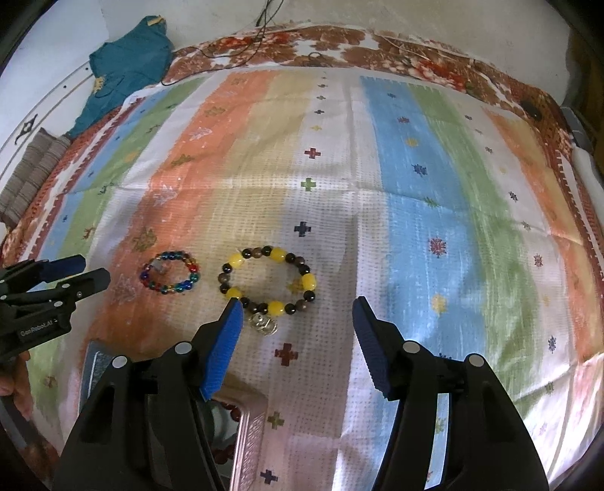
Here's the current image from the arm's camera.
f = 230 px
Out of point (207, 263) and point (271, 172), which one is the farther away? Point (271, 172)
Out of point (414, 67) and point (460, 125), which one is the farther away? Point (414, 67)
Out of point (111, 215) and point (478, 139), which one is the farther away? Point (478, 139)
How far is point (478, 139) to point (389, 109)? Around 188 mm
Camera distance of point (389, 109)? Around 336 mm
